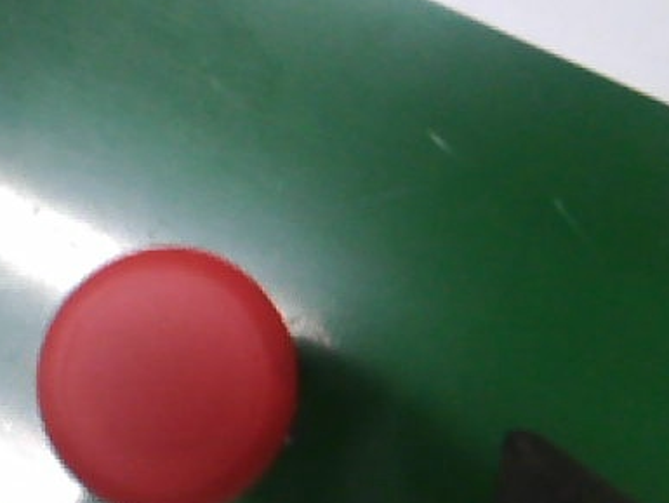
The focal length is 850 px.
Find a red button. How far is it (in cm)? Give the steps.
Location: (167, 366)
Endpoints: (76, 474), (262, 288)
Size in pixels = √((262 − 76)² + (474 − 288)²) = 263 px
Actual size ≈ 3.2 cm
Distance from the camera = focal length × actual size ÷ size in pixels = 850 × 3.2 ÷ 263 = 10.3 cm
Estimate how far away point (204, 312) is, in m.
0.10
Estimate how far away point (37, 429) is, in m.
0.20
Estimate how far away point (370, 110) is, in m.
0.20
